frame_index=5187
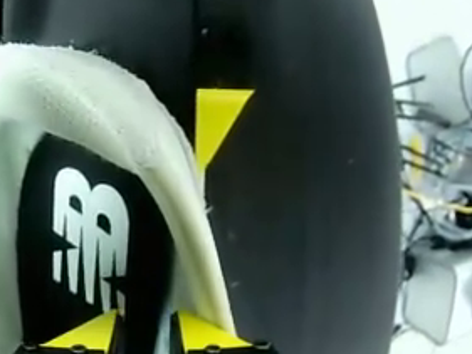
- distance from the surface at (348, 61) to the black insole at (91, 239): 0.16 m
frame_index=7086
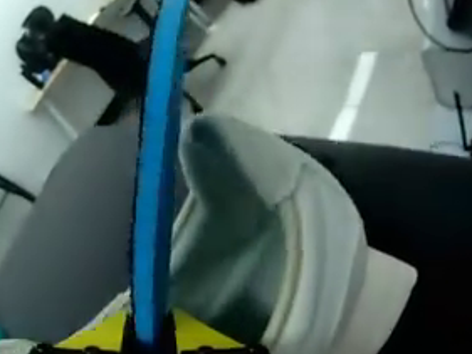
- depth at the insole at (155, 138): 0.09 m
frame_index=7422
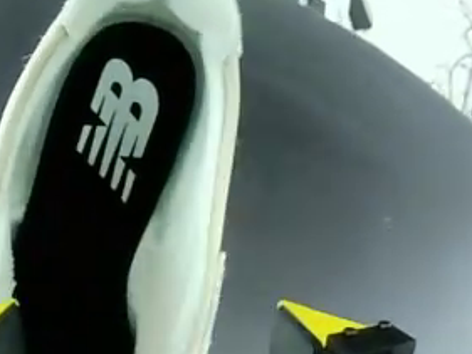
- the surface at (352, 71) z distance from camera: 0.23 m
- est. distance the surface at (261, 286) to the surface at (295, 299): 0.03 m
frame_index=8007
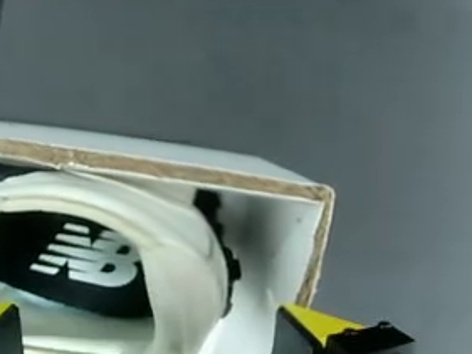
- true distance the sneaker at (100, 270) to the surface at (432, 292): 0.26 m
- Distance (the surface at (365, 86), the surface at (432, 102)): 0.06 m
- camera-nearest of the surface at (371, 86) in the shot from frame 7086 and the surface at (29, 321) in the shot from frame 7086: the surface at (29, 321) in the shot from frame 7086
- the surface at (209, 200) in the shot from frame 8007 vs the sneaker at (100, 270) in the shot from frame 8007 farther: the surface at (209, 200) in the shot from frame 8007
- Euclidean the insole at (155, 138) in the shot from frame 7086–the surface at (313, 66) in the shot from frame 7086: 1.63 m
